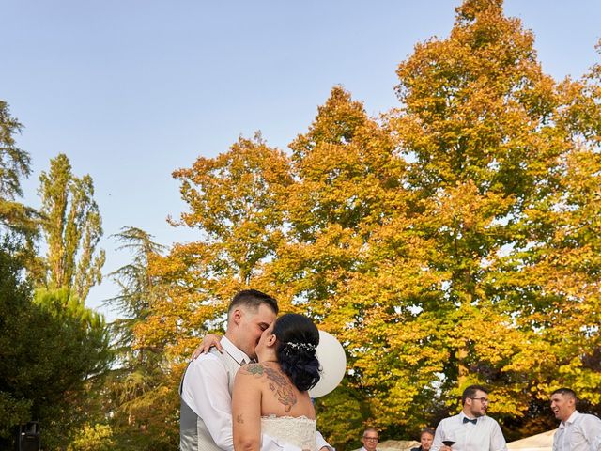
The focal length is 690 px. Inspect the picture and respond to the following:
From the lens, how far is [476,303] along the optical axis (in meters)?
20.6

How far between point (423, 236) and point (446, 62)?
5.72 metres

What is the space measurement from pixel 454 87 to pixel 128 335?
58.0 feet

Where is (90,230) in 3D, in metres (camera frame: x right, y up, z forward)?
(-11.56, -0.28, 38.22)

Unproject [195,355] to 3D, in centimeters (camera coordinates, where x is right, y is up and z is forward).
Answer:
(-53, -66, 353)

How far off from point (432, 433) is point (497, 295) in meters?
11.1

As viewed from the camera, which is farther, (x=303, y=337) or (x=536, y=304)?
(x=536, y=304)

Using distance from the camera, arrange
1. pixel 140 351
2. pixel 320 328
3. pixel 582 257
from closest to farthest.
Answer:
pixel 582 257, pixel 320 328, pixel 140 351

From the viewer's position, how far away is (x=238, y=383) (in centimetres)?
323

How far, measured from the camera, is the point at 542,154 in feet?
65.9

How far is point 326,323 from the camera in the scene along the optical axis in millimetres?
21062

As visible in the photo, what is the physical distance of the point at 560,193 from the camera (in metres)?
19.7

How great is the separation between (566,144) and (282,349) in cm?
1842

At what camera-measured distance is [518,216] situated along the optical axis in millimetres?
21125

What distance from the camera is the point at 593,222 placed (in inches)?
720

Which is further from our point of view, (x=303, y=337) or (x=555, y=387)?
(x=555, y=387)

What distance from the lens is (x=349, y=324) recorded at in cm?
2178

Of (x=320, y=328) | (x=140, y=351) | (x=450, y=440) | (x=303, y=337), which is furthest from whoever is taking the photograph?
(x=140, y=351)

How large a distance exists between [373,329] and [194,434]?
17239 millimetres

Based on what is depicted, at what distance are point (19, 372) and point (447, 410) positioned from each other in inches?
549

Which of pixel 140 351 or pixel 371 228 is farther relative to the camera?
pixel 140 351

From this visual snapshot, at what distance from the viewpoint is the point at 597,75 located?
20625mm

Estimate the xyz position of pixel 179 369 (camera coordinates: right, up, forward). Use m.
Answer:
(-4.23, -5.05, 24.31)
